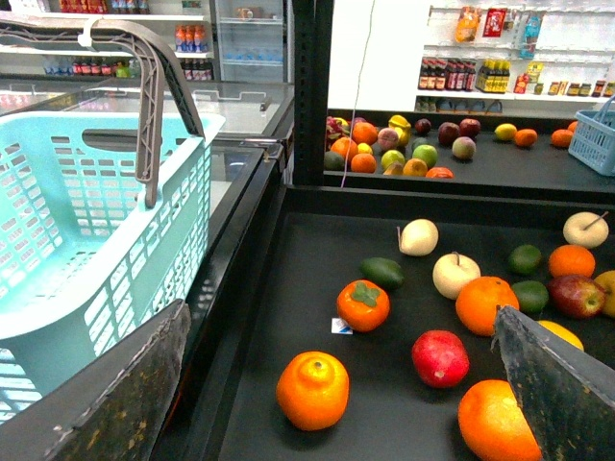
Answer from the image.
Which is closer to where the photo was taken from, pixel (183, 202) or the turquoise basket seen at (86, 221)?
pixel (183, 202)
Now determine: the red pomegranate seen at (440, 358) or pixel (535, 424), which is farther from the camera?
red pomegranate seen at (440, 358)
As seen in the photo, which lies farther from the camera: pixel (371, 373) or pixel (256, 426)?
pixel (371, 373)
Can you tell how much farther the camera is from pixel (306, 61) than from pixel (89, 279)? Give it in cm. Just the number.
59.4
